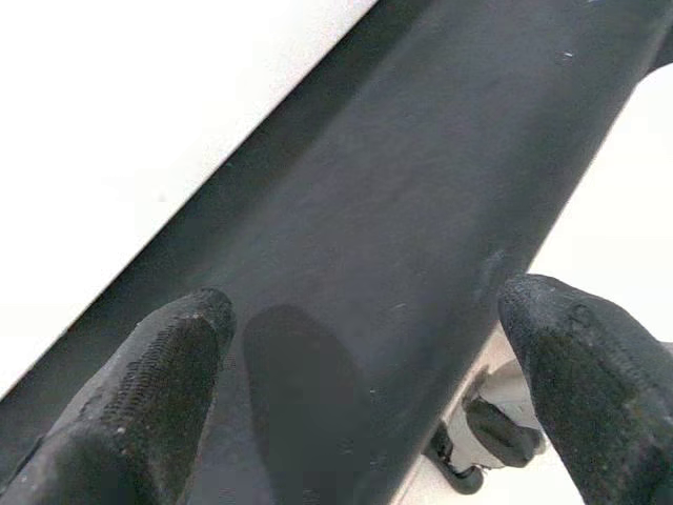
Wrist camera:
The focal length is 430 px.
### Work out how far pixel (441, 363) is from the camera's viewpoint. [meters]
0.121 m.

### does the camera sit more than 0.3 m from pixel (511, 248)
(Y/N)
N.

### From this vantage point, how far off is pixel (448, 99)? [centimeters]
17.0 cm.

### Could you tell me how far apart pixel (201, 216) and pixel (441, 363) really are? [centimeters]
8.6 cm.

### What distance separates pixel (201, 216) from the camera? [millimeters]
136 mm.

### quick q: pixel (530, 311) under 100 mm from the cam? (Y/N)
Y.

